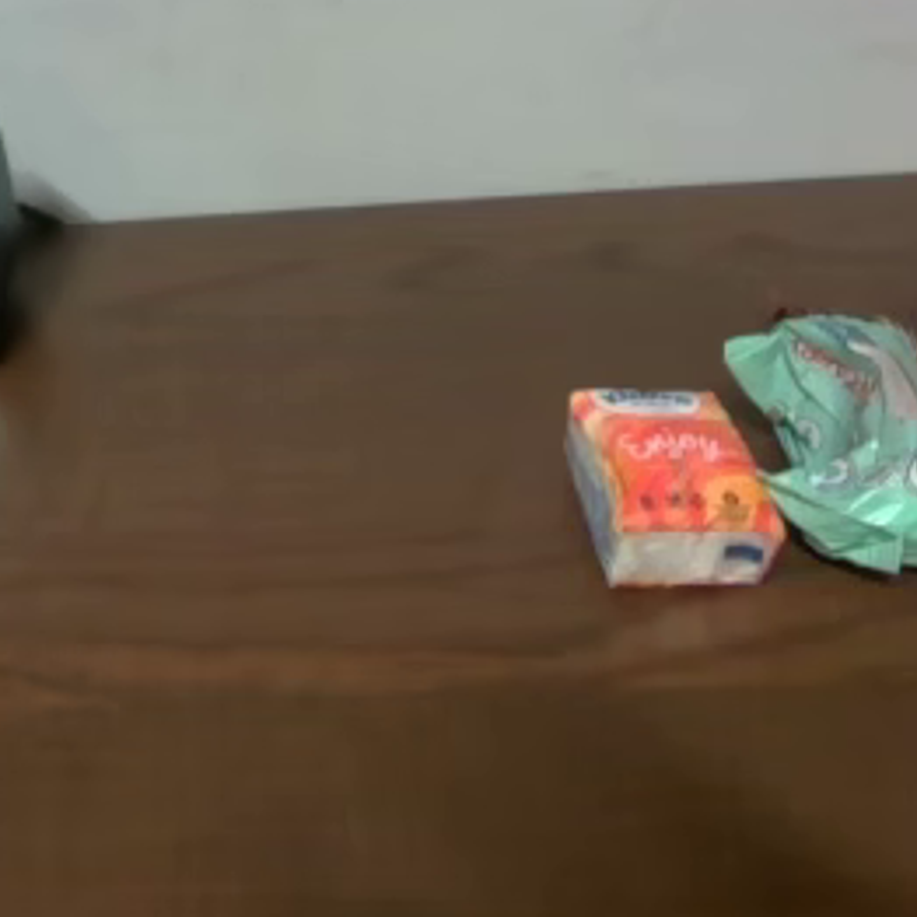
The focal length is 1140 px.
Is it wrong to say the orange packet at column 680, row 516 isn't to the left of the green packet at column 876, row 495?
A: yes
B: no
-> A
Sliding the camera sideways to centre the orange packet at column 680, row 516, which way should it move, left or right?
A: right
B: left
-> A
